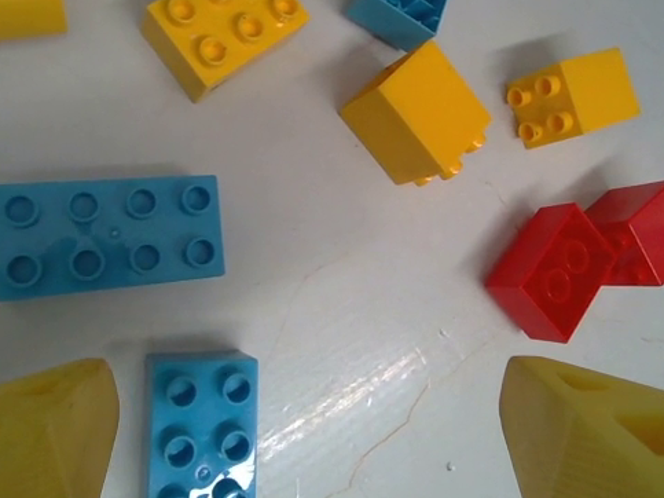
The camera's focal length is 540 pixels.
Because of the long blue brick near 106,237, which side of the frame is the safe lane, right or left?
A: right
B: left
Answer: A
If the robot must leave behind whichever item appears nearer the bottom of the photo, which of the long blue brick near 106,237 or the light blue brick near 200,434 does it take?
A: the light blue brick
B: the long blue brick
Answer: B
If a banner gradually covered the image from the top down, which of the light blue brick near 200,434 or the long blue brick near 106,237 would be hidden first?
A: the light blue brick
B: the long blue brick
Answer: B
To move the light blue brick near 200,434 farther from the middle of the picture, which way would it have to go, right or left?
A: right
B: left
Answer: B
After turning this image 90 degrees to the left, is the long blue brick near 106,237 in the bottom or top half?
A: top
B: bottom
Answer: B
